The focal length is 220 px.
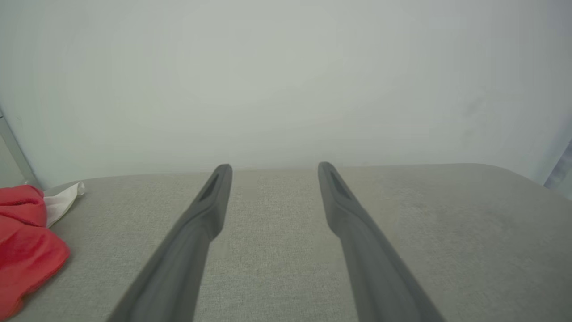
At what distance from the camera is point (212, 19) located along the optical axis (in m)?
0.51

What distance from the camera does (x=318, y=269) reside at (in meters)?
0.26

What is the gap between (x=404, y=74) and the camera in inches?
23.99

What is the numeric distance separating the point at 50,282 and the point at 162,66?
1.571ft

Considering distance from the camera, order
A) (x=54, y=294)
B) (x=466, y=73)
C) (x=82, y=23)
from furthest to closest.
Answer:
(x=466, y=73)
(x=82, y=23)
(x=54, y=294)

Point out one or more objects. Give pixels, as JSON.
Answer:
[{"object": "garment", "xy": [25, 250]}]

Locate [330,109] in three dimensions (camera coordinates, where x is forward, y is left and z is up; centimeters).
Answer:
(62.9, -13.2, 13.1)

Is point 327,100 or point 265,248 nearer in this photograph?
point 265,248

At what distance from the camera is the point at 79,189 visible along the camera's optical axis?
0.37 metres

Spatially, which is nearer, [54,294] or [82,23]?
[54,294]

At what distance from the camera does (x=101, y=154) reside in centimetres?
61.1

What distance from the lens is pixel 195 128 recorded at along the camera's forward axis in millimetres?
608

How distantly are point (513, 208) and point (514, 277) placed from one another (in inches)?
7.31

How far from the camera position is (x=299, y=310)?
21.6 centimetres

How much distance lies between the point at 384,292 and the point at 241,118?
593 millimetres

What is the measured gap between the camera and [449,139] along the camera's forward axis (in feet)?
2.35

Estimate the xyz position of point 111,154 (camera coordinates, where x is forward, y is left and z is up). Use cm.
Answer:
(61.3, 49.7, 0.2)

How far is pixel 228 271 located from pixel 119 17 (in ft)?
1.96
